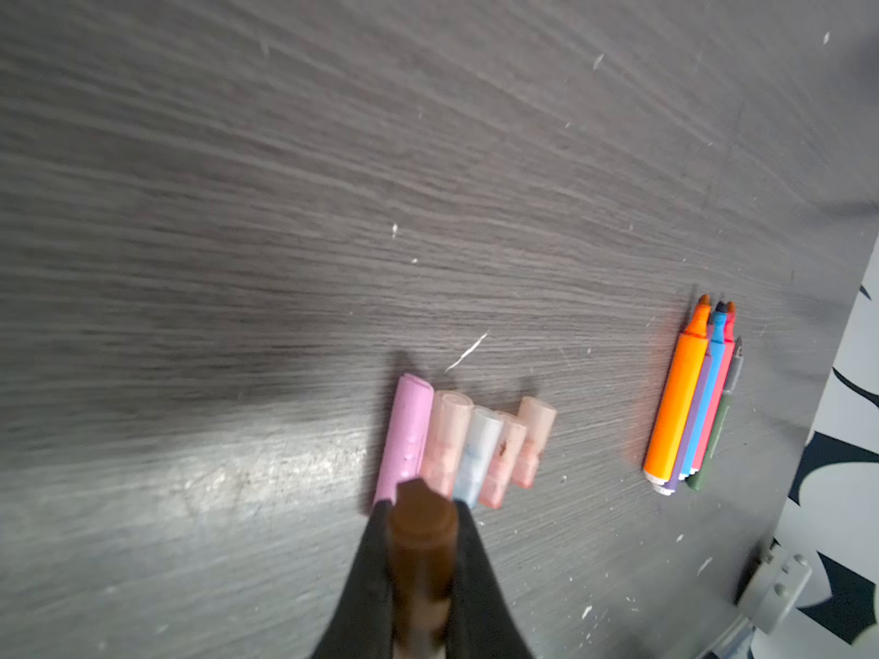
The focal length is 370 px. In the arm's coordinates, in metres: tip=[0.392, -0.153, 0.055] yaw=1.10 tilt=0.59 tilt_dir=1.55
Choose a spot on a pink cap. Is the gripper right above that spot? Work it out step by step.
Pink cap: pixel (537, 415)
Spot straight below the gripper: (348, 444)
Error right in the image ≈ 0.085 m
Error up in the image ≈ -0.007 m (as if seen from straight overhead; perspective puts the point's pixel above the landing spot)
Image right, in the arm's axes = (cos(yaw), sin(yaw)) = (cos(1.10), sin(1.10)) = (0.454, 0.891)
Image up, in the arm's axes = (-sin(yaw), cos(yaw)) = (-0.891, 0.454)
Move = error right × image right + error up × image up = 0.085 × (0.454, 0.891) + (-0.007) × (-0.891, 0.454) = (0.045, 0.073) m
Target = tip + move = (0.392, -0.153) + (0.045, 0.073) = (0.437, -0.080) m
Distance to move = √(0.045² + 0.073²) = 0.086 m
Lined up (within 0.02 m)? 0.086 ≥ 0.02, so no
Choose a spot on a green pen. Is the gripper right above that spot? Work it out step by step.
Green pen: pixel (738, 362)
Spot straight below the gripper: (348, 444)
Error right in the image ≈ 0.319 m
Error up in the image ≈ -0.027 m (as if seen from straight overhead; perspective puts the point's pixel above the landing spot)
Image right, in the arm's axes = (cos(yaw), sin(yaw)) = (cos(1.10), sin(1.10)) = (0.454, 0.891)
Image up, in the arm's axes = (-sin(yaw), cos(yaw)) = (-0.891, 0.454)
Move = error right × image right + error up × image up = 0.319 × (0.454, 0.891) + (-0.027) × (-0.891, 0.454) = (0.169, 0.272) m
Target = tip + move = (0.392, -0.153) + (0.169, 0.272) = (0.561, 0.119) m
Distance to move = √(0.169² + 0.272²) = 0.320 m
Lined up (within 0.02 m)? 0.320 ≥ 0.02, so no
